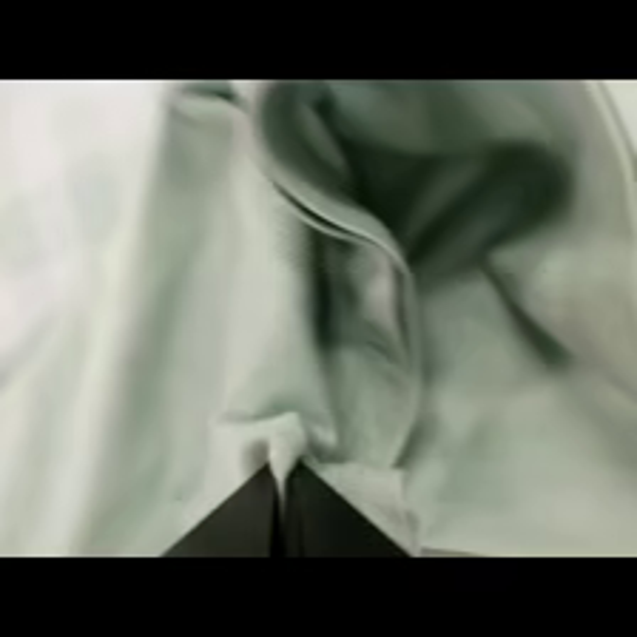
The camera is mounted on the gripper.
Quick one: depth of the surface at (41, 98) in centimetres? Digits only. 32.7
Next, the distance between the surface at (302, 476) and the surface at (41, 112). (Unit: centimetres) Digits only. 24.8
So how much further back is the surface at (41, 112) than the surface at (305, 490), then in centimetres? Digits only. 15.9
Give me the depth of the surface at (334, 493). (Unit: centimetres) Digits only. 16.8
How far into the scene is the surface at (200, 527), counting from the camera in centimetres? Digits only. 14.5
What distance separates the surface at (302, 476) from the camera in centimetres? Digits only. 18.1
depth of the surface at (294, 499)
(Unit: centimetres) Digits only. 16.8
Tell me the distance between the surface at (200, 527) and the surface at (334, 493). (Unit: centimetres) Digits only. 4.0
